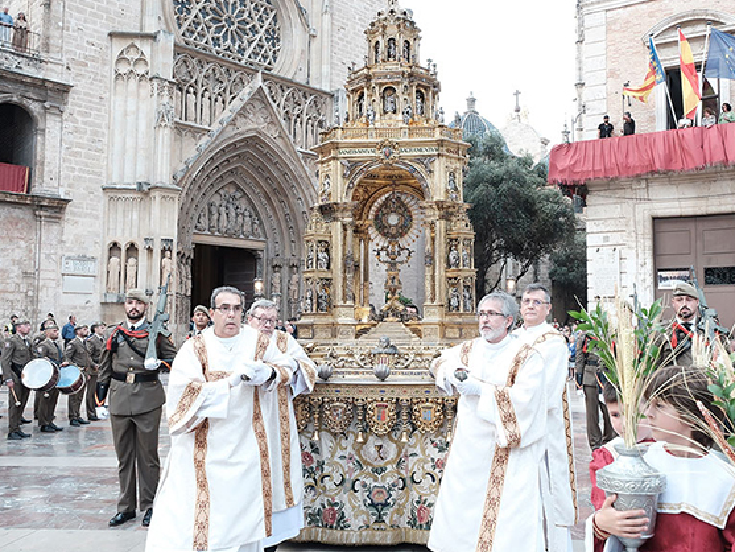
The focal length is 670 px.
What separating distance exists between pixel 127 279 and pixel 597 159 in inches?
503

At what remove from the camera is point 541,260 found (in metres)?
34.1

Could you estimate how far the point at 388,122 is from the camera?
8.41m

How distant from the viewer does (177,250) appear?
2023 cm

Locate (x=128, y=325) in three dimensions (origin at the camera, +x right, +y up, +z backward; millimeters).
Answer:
(-2204, -460, -6355)

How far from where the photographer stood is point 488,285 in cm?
3354

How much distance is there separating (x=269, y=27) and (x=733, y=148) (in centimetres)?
1651

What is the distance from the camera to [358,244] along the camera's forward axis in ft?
29.7

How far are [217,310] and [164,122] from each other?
654 inches

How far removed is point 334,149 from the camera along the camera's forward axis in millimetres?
8116

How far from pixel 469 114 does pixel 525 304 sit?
43.5 m

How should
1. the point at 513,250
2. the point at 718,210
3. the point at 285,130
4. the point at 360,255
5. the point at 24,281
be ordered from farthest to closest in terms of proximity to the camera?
the point at 513,250
the point at 285,130
the point at 24,281
the point at 718,210
the point at 360,255

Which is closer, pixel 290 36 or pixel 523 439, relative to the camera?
pixel 523 439

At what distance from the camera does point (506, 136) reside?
53616mm

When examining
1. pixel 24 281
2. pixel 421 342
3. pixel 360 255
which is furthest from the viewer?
pixel 24 281

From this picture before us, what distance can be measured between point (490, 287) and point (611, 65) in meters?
18.5

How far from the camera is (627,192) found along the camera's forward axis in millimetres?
14916

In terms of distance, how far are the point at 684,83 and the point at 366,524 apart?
11.8m

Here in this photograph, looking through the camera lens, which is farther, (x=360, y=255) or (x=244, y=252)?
(x=244, y=252)

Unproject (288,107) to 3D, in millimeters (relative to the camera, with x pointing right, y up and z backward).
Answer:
(-2703, 5778, -23458)

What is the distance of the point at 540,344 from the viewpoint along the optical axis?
154 inches

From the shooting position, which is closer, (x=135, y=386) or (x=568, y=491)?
(x=568, y=491)

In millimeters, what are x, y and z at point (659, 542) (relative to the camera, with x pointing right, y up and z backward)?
(905, -826, -2034)
